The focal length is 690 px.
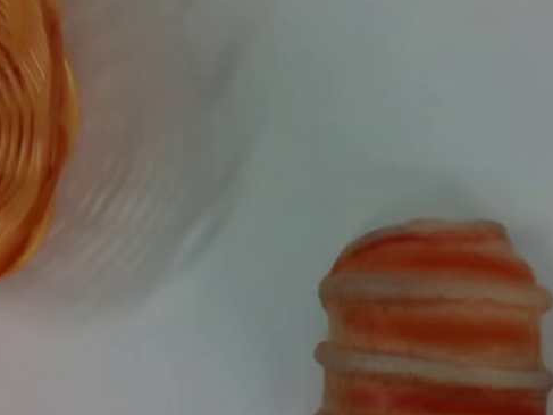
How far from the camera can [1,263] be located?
0.19 m

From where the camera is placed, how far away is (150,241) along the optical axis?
0.717 feet

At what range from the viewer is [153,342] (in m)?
0.21

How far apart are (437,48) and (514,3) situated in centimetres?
2.7

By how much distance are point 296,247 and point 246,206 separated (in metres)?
0.02

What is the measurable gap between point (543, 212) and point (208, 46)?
0.12m

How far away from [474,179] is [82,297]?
127 mm

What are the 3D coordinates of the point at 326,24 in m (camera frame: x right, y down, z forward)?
(0.016, -0.059, 0.223)

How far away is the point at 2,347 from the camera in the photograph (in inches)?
8.62

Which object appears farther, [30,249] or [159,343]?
[159,343]

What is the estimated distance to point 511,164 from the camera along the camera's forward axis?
0.21 m

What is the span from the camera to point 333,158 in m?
0.22

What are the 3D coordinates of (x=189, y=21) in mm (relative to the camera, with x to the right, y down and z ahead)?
(-29, -61, 229)

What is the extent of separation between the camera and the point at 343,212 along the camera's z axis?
0.21 m

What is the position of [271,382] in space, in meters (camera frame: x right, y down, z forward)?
(-0.001, 0.053, 0.208)

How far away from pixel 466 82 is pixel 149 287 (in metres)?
0.12

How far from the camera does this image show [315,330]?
0.684 feet

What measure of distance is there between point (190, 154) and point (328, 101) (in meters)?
0.05

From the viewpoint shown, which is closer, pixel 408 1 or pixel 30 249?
pixel 30 249

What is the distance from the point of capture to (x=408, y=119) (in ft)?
0.70
